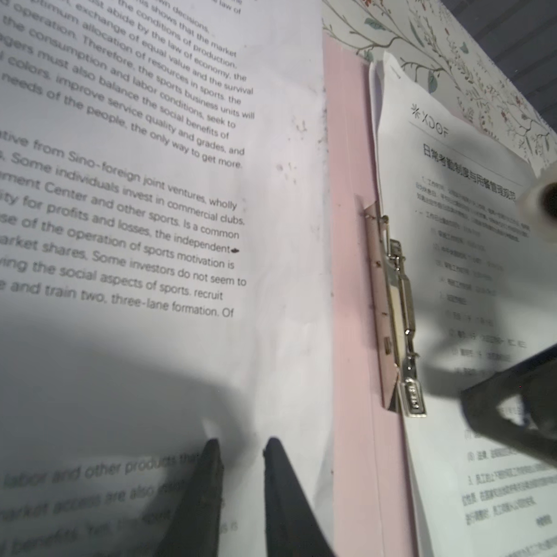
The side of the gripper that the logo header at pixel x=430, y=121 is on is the right.
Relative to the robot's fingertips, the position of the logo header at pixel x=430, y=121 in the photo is higher.
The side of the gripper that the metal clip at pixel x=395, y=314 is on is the right.
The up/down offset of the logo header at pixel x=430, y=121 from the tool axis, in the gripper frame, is 8.2cm up.
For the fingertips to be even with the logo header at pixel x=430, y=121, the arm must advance 19.4cm.
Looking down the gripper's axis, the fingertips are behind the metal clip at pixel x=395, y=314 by 6.4cm.
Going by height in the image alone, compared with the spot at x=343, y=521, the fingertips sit higher.
